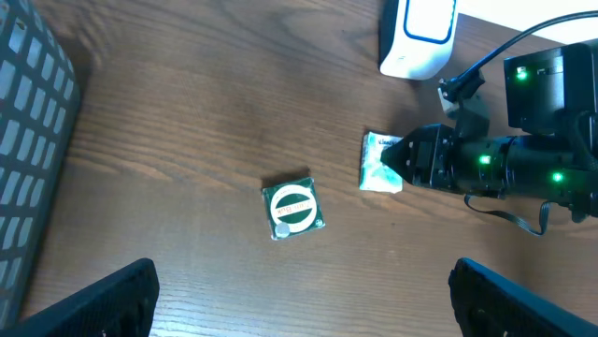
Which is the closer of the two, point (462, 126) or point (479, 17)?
point (462, 126)

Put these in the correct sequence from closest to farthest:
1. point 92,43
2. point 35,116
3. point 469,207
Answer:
point 35,116
point 92,43
point 469,207

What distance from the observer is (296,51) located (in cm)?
43.1

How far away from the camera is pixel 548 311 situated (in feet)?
0.203

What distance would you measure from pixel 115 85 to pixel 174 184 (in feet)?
0.467

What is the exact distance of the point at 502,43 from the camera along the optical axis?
20.66 inches

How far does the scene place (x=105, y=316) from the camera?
0.076 metres

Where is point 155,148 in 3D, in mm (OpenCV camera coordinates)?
(-176, -25, 364)

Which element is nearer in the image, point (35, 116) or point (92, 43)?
point (35, 116)

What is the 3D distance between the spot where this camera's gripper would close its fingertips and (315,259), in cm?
29.8

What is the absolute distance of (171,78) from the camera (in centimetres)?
38.5

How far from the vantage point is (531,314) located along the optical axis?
0.061 meters

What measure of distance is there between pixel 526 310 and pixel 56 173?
41.1cm

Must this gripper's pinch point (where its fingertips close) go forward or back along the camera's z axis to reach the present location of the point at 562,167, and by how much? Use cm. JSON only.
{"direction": "forward", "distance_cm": 14.0}

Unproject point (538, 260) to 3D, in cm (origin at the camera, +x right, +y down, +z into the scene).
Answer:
(35.9, 13.9, 45.5)

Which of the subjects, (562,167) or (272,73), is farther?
(272,73)

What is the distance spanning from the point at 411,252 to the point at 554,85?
260mm

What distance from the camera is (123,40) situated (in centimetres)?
38.0

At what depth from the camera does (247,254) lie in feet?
1.197

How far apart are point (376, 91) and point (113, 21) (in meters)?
0.362

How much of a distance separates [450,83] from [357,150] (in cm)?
14.1

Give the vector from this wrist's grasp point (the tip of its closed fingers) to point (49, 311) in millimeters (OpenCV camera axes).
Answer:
(-54, -3, -30)

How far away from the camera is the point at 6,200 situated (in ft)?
0.779

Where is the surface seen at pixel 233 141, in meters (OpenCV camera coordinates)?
(-0.087, -0.035, 0.387)

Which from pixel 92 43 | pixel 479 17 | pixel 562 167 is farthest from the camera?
pixel 479 17

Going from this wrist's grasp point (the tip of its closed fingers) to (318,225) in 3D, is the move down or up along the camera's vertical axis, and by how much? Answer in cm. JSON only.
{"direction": "down", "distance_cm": 3.4}

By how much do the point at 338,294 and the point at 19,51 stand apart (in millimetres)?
387
